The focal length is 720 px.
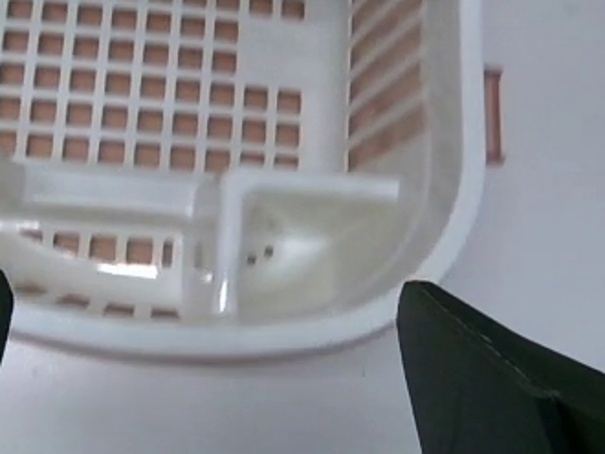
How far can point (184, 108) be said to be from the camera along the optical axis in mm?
444

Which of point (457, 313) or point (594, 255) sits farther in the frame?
point (594, 255)

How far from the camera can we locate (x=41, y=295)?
0.400 meters

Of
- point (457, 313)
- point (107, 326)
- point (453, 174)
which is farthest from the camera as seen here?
point (453, 174)

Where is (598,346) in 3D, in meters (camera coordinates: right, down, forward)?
(0.194, 0.079, 0.497)

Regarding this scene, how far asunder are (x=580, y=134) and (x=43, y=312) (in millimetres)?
400

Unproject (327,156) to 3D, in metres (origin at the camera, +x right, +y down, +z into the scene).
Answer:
(0.015, -0.045, 0.458)

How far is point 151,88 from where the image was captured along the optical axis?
445mm

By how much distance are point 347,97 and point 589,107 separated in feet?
0.621

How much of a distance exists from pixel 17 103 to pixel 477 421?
388 mm

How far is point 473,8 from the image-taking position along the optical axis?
1.074 ft

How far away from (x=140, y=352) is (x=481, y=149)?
166 millimetres

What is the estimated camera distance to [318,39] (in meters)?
0.474

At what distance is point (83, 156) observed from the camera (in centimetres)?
43.0

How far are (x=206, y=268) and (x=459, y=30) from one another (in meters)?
0.196

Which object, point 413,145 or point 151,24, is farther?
point 151,24

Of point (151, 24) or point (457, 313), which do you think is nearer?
point (457, 313)

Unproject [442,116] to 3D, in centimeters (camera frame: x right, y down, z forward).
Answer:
(6.3, -5.0, 33.3)

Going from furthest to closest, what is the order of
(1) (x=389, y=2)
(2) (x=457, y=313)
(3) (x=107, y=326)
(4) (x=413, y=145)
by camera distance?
(1) (x=389, y=2)
(4) (x=413, y=145)
(3) (x=107, y=326)
(2) (x=457, y=313)

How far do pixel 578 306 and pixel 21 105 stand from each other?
383 millimetres

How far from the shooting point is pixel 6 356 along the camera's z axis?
1.341 feet

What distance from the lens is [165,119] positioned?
1.446 feet

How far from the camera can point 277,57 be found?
466 millimetres
